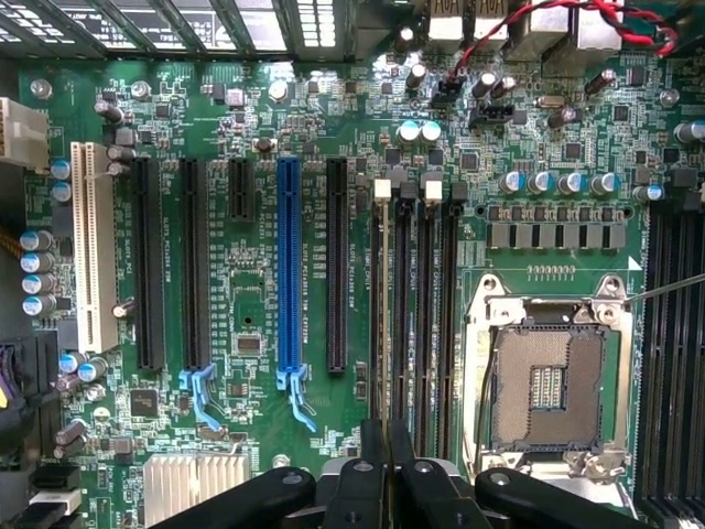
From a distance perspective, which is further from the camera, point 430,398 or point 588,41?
point 430,398

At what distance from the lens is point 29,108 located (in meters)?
0.175

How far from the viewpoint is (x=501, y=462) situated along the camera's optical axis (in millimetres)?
198

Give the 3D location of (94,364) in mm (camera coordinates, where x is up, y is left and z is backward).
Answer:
(-41, 113, -188)

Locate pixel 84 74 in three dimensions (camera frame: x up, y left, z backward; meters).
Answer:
(0.084, 0.115, -0.185)

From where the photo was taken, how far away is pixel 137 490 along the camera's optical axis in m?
0.199

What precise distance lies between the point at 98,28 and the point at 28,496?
0.688ft

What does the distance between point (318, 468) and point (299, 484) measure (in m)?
0.110

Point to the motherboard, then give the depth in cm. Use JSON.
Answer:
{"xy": [253, 330], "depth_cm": 19.5}

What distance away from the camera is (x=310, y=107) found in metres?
0.189

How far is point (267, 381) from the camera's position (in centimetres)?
19.7

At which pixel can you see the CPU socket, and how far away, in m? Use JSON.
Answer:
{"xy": [548, 385], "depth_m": 0.198}

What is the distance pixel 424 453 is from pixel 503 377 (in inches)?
1.98

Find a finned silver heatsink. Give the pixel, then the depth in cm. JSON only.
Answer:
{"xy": [194, 486], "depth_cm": 19.3}

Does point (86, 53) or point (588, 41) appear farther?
point (86, 53)

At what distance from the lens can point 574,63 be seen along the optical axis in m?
0.175

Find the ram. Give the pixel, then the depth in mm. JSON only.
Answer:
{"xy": [382, 321], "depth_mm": 193}

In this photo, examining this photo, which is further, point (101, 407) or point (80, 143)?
point (101, 407)

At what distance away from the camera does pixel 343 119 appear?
0.189 m

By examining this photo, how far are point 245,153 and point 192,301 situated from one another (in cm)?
6.9

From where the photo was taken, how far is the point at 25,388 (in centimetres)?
17.3
